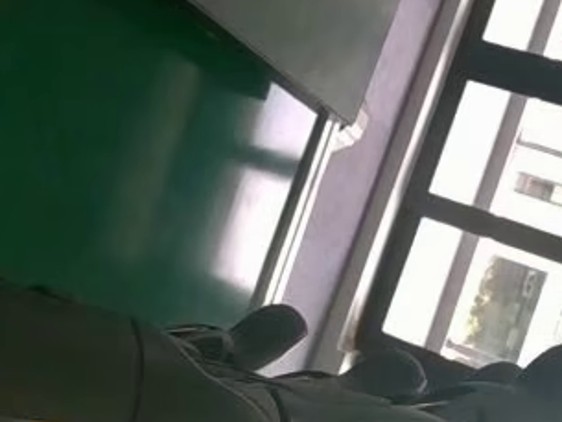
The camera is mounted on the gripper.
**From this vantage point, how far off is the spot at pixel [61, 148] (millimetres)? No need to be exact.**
The spot at pixel [61, 148] sits about 514 millimetres away.

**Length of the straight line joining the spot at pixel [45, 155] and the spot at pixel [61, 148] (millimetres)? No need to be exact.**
The distance is about 13 millimetres.

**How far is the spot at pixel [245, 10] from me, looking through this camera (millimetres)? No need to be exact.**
About 571 millimetres.

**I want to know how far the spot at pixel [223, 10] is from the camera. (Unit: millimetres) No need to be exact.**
About 552 millimetres.

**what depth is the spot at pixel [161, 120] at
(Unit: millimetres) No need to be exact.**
Maybe 581 millimetres.

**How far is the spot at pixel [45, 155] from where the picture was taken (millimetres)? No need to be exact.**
Depth: 505 millimetres.

